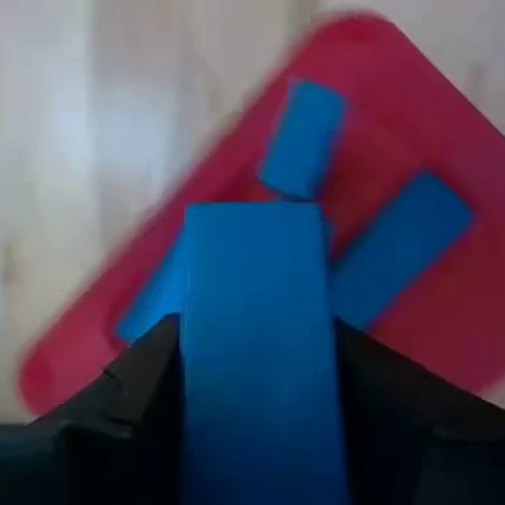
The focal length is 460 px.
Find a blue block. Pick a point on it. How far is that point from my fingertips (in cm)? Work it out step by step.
Where the fingertips would meet: at (243, 336), depth: about 11.0 cm
Blue block: at (261, 428), depth: about 7.2 cm
Ahead = object depth - fingertip depth = 7.2 - 11.0 = -3.8 cm
Right of the fingertips: about -0.1 cm
Down from the fingertips: about 0.8 cm
Total distance = sqrt(ahead^2 + right^2 + down^2) = sqrt((-3.8)^2 + (-0.1)^2 + 0.8^2) = 3.9 cm
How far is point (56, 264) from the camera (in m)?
0.23
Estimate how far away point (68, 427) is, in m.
0.04
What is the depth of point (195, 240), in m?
0.09
